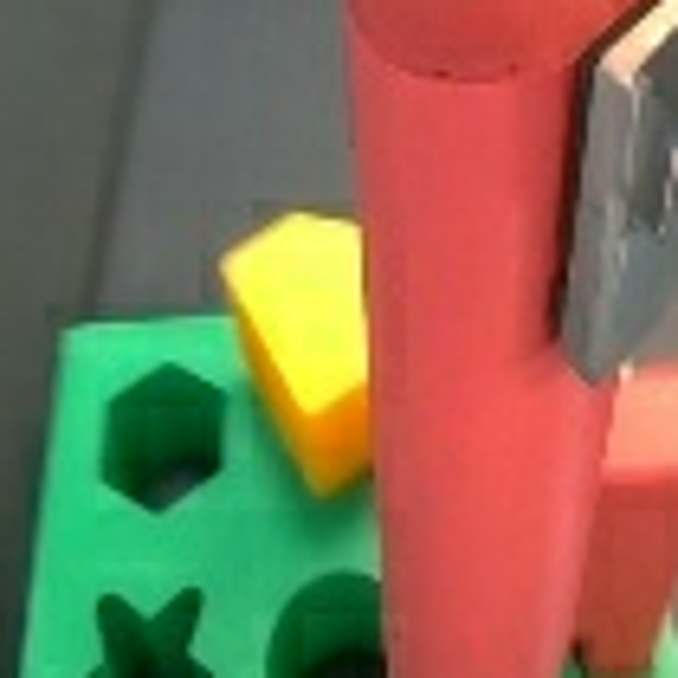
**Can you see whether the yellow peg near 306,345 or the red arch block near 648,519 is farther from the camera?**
the yellow peg

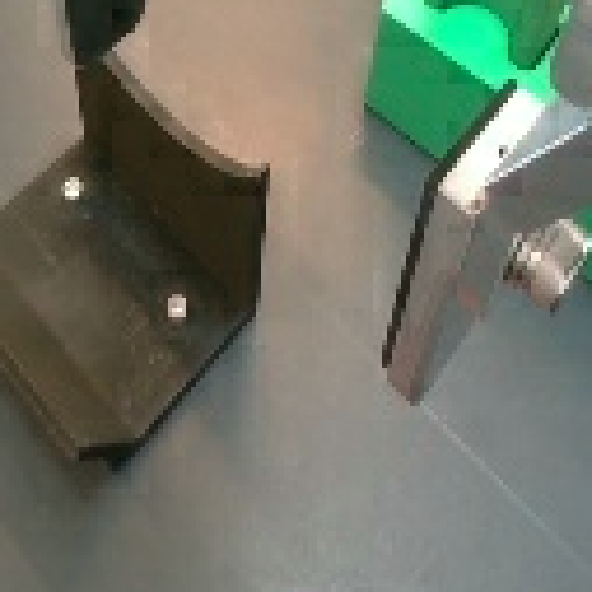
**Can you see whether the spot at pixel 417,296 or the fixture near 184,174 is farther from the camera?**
the fixture near 184,174

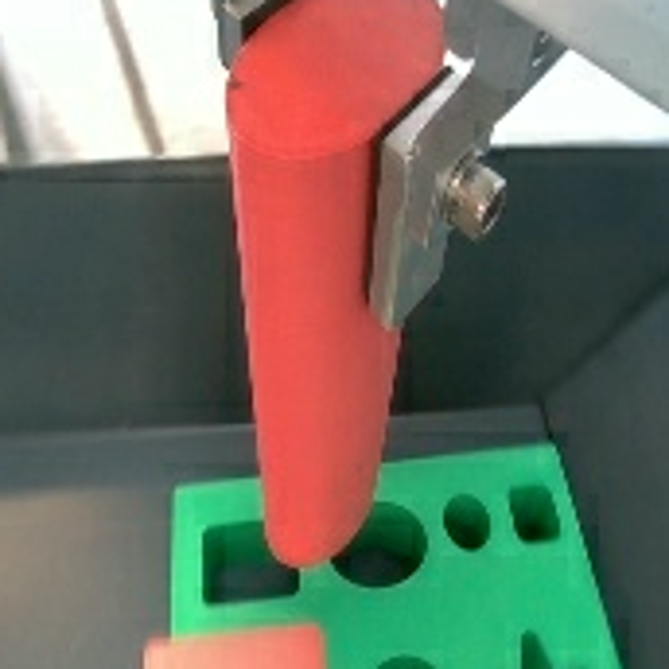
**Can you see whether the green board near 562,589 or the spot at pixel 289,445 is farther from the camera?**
the green board near 562,589

